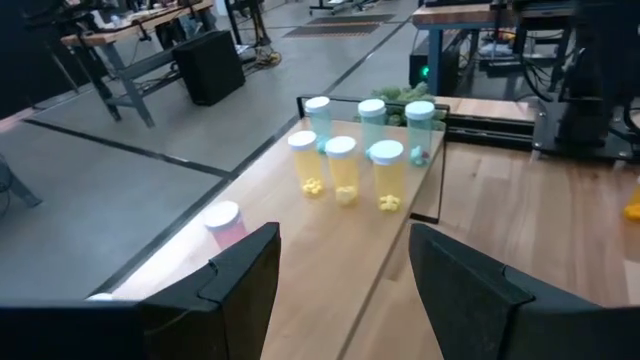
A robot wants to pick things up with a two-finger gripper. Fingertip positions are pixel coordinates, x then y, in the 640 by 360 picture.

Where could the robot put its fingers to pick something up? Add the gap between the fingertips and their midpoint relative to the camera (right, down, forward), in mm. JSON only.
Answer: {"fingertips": [[205, 257], [263, 227]], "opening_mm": 48, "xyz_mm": [-67, 46, 247]}

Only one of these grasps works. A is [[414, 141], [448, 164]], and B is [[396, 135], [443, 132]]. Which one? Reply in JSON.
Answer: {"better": "B", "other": "finger_hits_object"}

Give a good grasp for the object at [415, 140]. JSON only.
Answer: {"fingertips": [[396, 135], [445, 134]]}

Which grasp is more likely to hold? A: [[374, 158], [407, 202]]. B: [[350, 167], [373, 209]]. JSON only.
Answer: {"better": "A", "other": "slips"}

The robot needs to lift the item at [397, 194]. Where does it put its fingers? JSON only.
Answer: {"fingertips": [[365, 178], [411, 182]]}

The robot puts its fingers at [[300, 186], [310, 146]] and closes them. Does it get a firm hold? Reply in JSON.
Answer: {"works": true}

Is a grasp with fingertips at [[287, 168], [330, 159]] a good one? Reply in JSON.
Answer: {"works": true}

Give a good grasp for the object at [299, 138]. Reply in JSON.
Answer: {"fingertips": [[289, 168], [328, 160]]}

